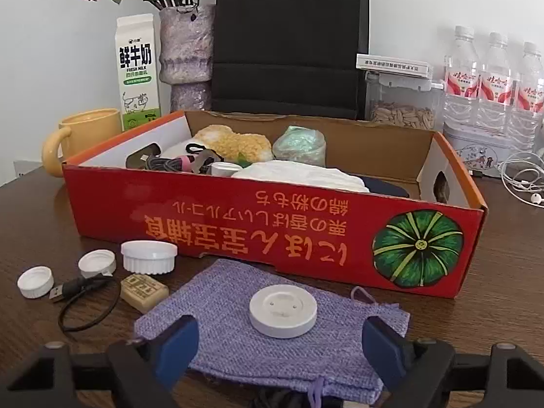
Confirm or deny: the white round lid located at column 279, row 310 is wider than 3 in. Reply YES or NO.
NO
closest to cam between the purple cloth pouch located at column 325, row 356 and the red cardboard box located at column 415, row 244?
The purple cloth pouch
